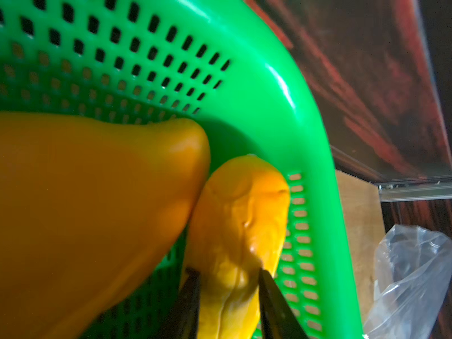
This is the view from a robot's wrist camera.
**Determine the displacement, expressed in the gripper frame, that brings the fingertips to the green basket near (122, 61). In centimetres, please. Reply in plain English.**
4.6 cm to the left, 9.1 cm up and 3.3 cm forward, gripper frame.

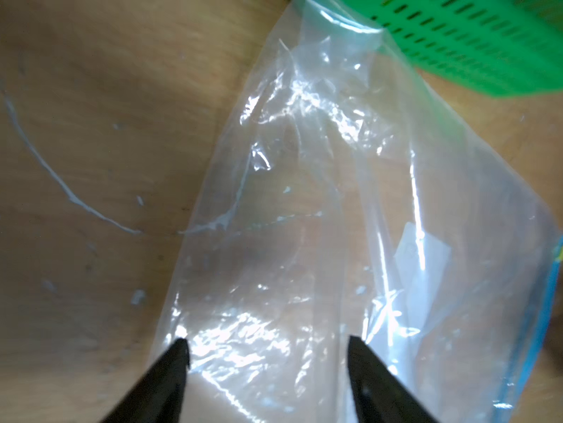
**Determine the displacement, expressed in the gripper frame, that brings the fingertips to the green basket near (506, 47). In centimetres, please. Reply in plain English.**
12.6 cm to the right, 10.5 cm up and 8.3 cm forward, gripper frame.

